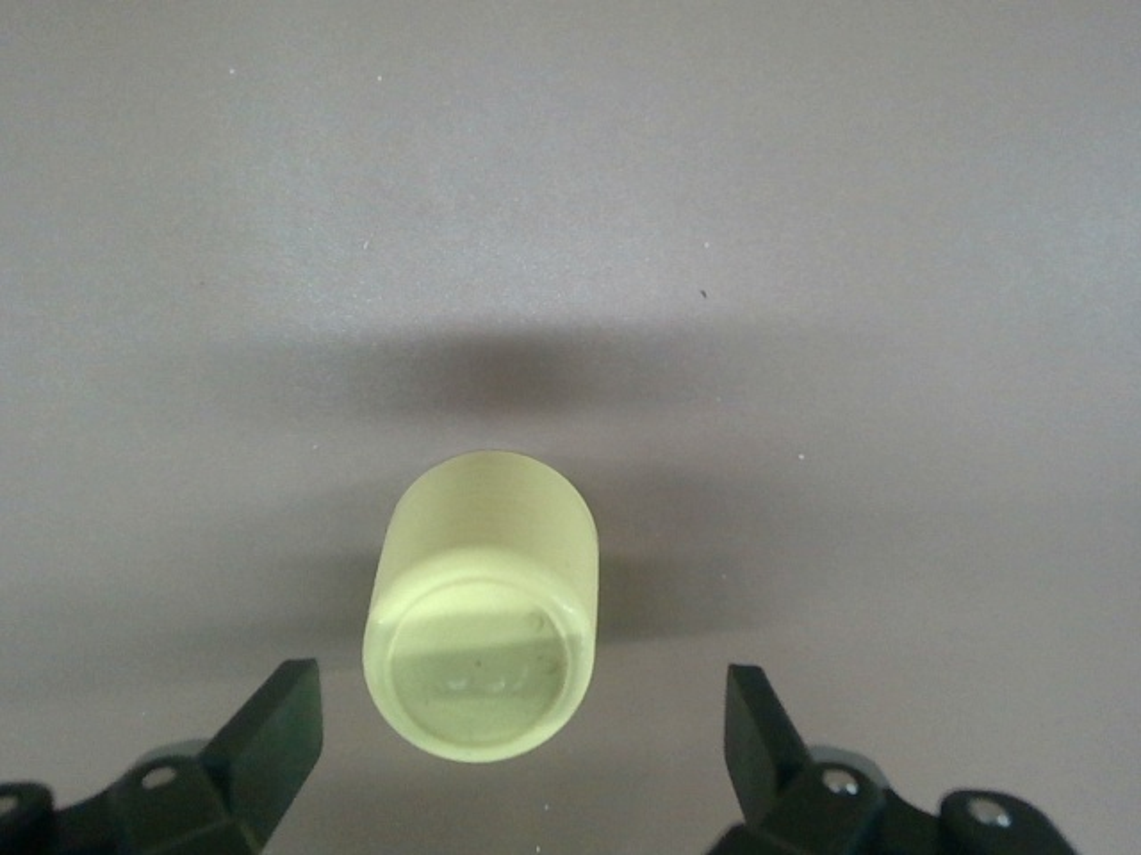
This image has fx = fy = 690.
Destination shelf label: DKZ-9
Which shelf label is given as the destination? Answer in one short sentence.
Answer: The destination shelf label is DKZ-9.
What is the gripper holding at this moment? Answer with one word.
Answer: Nothing
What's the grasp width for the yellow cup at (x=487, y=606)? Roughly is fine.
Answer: My estimate is 0.06 meters.
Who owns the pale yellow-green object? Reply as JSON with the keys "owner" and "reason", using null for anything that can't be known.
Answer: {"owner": null, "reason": "The photo can't show who owns the object."}
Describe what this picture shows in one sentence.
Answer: A pale yellow-green cup-like object sits on a plain grey surface, with two black gripper fingers at the bottom edge of the view.
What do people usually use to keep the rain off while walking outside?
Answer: An umbrella
